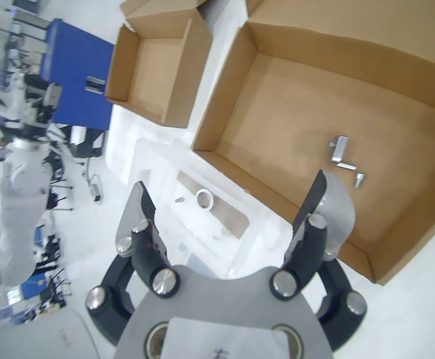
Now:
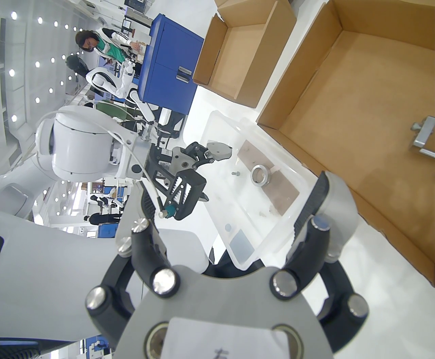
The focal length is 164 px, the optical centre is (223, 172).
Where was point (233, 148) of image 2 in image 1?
[171, 172]
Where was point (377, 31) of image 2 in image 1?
[289, 55]
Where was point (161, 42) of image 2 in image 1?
[60, 49]
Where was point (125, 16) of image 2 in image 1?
[14, 19]
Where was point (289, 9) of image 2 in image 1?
[204, 26]
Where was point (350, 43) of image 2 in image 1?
[266, 65]
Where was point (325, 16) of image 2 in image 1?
[242, 40]
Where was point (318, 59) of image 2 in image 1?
[240, 81]
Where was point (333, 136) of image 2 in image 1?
[265, 155]
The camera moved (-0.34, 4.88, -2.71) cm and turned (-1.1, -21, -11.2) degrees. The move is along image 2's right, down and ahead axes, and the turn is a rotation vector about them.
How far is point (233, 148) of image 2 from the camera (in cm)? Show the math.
Match in image 1: (171, 172)
Lens distortion: small
Corrected for the turn = (171, 172) rotated by (1.1, 21, 11.2) degrees = (234, 165)
Parallax in y = 165 - 148 = 17 px
Pixels from centre = 165 - 172 = -7 px
Depth = (focal length × move down - pixels from centre × move ahead) / parallax = (164 × 4.88 - (-7) × (-2.71)) / 17 = (800.32 - 18.97) / 17 = 781.35 / 17 = 46.0 cm
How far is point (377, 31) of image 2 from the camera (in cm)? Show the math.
Match in image 1: (289, 55)
Lens distortion: too large to triangulate
Depth by eye ≈ 21.4 cm
